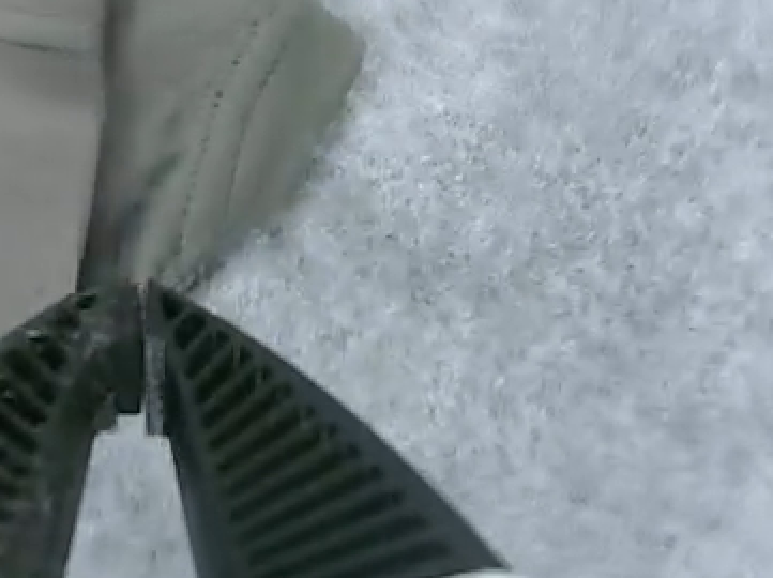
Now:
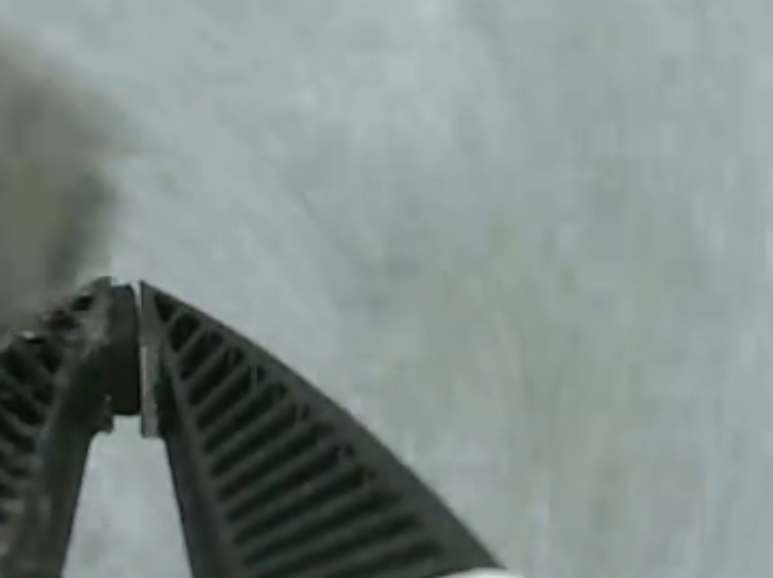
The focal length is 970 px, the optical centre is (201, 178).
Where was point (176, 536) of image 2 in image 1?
hidden
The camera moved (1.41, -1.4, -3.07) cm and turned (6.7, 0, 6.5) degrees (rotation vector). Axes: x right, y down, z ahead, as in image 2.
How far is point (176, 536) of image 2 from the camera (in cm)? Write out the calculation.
Same point in image 1: hidden, so can't triangulate
Estimated depth ≈ 23.8 cm
